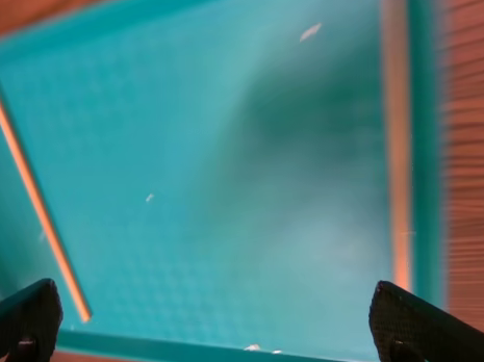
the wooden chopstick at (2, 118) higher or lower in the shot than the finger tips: higher
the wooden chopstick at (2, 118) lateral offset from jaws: left: 18.0 centimeters
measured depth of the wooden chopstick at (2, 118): 28.5 centimeters
